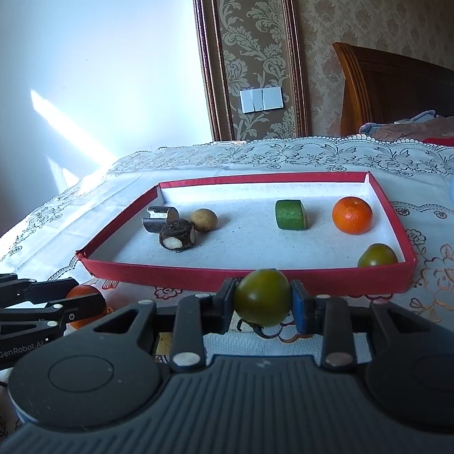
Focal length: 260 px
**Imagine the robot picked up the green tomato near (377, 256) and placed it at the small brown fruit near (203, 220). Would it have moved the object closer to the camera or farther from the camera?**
Farther.

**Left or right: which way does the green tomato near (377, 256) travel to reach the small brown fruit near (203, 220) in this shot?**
Left.

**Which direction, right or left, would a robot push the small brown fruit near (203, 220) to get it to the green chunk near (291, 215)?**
Right.

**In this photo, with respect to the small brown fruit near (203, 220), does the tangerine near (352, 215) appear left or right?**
Right.

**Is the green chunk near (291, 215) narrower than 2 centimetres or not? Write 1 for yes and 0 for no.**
0

